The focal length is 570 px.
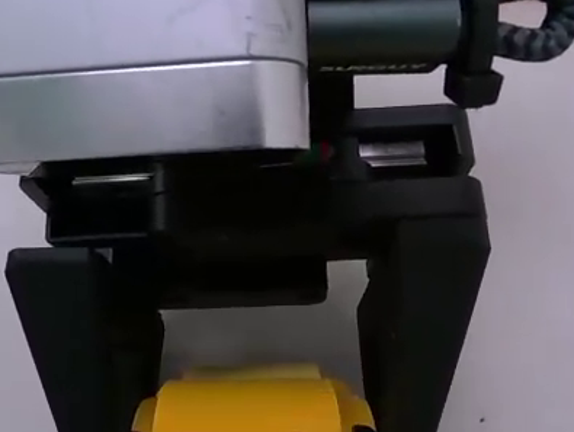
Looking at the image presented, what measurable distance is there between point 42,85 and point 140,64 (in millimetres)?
12

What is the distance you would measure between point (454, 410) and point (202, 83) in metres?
0.133

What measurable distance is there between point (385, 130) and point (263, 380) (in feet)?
0.199

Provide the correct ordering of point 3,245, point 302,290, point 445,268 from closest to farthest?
1. point 445,268
2. point 302,290
3. point 3,245

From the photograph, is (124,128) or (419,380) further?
(419,380)

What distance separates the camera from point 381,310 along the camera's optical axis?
117 mm

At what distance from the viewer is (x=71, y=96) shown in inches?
2.62

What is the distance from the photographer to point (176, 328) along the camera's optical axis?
18.6cm

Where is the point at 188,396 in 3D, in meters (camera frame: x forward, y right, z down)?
(0.097, -0.017, 0.031)

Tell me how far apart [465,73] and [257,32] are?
0.040 m

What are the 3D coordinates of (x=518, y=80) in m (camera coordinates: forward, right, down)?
(0.304, 0.117, -0.068)

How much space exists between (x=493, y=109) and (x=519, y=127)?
0.018 meters

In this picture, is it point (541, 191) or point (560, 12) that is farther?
point (541, 191)

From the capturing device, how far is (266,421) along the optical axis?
0.092m

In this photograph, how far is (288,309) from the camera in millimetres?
192

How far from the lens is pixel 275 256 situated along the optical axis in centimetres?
12.0

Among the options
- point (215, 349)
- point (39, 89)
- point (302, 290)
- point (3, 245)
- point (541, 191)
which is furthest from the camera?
point (541, 191)

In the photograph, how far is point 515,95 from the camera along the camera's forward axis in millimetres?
293

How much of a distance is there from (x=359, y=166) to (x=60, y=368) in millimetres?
76

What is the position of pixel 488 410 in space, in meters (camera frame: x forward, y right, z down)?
(0.163, 0.057, 0.056)

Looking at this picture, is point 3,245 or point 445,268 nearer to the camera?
point 445,268

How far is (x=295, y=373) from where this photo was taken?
10.9cm

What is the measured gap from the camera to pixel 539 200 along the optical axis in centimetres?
23.3
